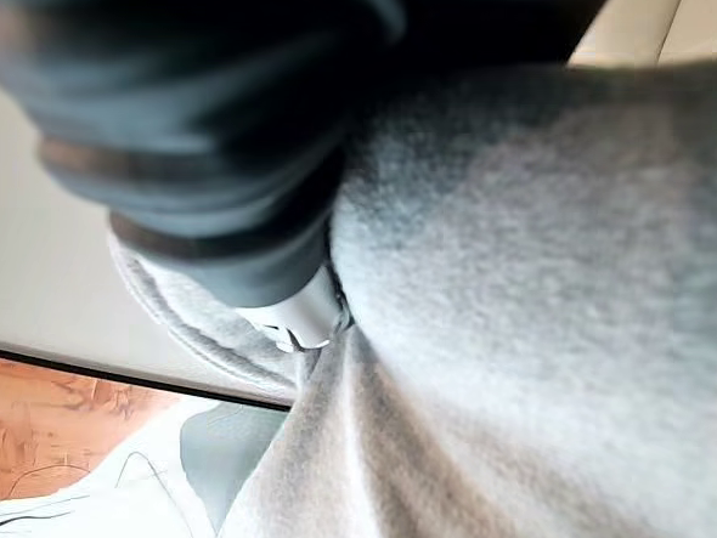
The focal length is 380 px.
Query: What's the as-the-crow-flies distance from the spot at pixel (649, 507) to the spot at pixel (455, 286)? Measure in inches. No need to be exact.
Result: 2
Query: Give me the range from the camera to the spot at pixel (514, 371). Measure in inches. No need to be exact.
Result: 3
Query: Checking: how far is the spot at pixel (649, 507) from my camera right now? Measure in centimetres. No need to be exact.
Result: 7
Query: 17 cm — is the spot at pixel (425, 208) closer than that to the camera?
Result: Yes
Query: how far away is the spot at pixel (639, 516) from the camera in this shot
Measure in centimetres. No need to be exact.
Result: 7
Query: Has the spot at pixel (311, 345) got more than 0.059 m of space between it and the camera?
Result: Yes
